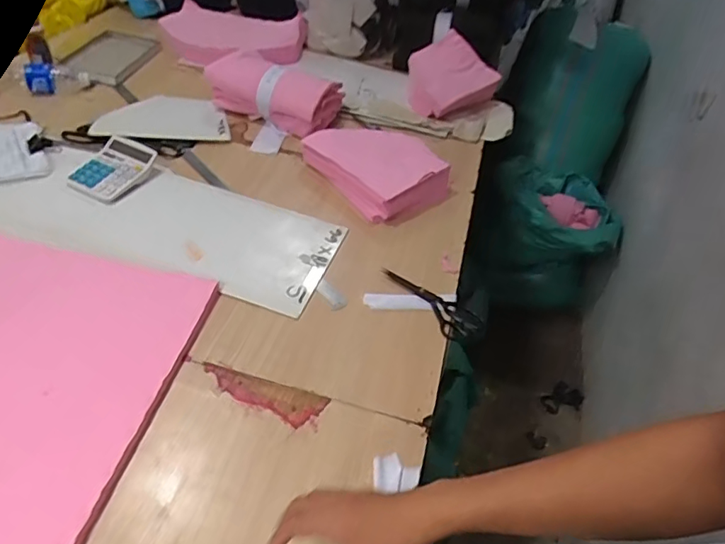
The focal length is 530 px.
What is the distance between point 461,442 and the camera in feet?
5.202

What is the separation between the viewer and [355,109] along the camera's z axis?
142.1 cm

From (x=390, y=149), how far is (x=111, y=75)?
2.640 feet

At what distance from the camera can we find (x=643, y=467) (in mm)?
425

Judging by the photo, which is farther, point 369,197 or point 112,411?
point 369,197

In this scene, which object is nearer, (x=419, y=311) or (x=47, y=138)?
(x=419, y=311)

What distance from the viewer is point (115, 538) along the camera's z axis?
0.605 metres

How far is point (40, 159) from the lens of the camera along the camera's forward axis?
3.586ft

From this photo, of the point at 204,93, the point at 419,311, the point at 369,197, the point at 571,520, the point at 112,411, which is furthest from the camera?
the point at 204,93

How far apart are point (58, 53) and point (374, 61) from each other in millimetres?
901

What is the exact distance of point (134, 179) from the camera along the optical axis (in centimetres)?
106.6

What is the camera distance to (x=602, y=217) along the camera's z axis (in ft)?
6.210

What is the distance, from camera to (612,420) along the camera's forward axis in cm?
177.5

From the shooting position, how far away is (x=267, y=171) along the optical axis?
1158mm

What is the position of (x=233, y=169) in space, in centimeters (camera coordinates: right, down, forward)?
(-29.2, -23.1, 119.3)

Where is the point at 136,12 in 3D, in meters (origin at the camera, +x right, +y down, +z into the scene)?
(-0.753, -0.866, 1.765)

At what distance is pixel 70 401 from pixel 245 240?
411mm

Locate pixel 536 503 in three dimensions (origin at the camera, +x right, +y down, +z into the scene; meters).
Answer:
(0.150, 0.199, 0.456)

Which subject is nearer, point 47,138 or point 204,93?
point 47,138

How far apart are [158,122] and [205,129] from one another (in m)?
0.105

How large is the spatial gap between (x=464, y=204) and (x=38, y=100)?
3.496 ft

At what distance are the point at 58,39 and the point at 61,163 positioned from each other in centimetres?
52.2

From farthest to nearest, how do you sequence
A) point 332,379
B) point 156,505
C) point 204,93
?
point 204,93
point 332,379
point 156,505
